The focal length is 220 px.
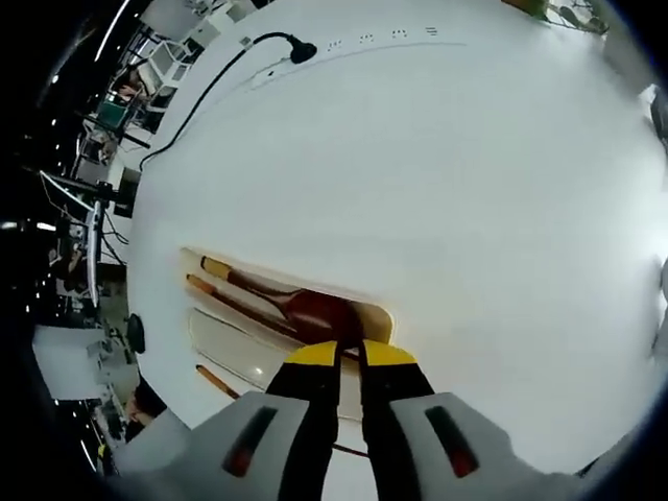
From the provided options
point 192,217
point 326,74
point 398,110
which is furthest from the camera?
point 192,217

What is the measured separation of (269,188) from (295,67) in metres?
0.161

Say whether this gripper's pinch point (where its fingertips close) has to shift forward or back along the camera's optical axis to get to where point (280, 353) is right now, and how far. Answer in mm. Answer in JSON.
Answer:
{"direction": "forward", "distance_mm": 24}

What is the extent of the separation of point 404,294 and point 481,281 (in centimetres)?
4.9

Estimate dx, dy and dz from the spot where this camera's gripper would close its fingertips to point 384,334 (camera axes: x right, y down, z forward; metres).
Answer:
(0.013, 0.001, 0.000)

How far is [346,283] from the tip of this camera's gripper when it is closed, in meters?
0.034

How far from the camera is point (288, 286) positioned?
0.507ft

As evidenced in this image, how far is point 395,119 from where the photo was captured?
0.142 m

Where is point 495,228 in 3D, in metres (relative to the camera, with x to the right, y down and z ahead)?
(0.092, -0.010, 0.112)

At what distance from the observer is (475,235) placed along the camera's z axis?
11.6 cm

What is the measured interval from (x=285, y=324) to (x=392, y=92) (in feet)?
0.659

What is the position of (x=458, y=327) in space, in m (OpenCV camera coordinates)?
(0.068, 0.050, 0.113)

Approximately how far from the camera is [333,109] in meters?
0.162

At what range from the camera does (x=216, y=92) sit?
0.830 feet

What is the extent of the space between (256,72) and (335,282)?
299 mm

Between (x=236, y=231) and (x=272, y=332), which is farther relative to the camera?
(x=236, y=231)

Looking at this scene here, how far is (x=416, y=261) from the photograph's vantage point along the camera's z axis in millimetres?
127

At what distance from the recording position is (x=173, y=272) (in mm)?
219

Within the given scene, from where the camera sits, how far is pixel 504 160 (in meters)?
0.112

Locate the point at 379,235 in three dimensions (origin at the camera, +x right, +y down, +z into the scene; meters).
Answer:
(0.022, -0.006, 0.137)

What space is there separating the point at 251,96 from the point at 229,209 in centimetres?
15.0

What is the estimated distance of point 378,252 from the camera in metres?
0.136

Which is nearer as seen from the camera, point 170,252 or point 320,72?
point 320,72

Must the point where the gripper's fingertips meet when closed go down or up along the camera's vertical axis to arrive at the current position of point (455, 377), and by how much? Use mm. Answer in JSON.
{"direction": "down", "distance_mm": 29}

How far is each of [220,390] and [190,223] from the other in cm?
19.3

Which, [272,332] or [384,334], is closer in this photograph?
[384,334]

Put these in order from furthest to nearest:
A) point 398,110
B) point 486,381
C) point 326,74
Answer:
point 326,74
point 398,110
point 486,381
